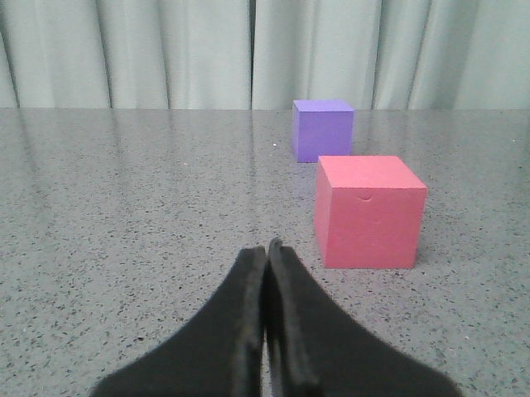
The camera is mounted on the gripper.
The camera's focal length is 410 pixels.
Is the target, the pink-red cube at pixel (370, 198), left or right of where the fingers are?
Easy: right.
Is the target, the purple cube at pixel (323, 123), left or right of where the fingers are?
Easy: right.
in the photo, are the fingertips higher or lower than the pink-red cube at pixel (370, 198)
The fingertips are lower in the photo.
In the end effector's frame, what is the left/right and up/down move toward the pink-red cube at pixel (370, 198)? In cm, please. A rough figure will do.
To center the pink-red cube at pixel (370, 198) on the tool axis, the gripper moves 7 cm to the right and 3 cm down.
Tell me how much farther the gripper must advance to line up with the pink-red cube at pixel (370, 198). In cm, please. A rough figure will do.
It's 14 cm.
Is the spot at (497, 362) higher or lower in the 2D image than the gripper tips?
The spot at (497, 362) is lower in the 2D image.
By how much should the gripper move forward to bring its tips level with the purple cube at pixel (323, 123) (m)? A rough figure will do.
The purple cube at pixel (323, 123) is 0.34 m ahead.
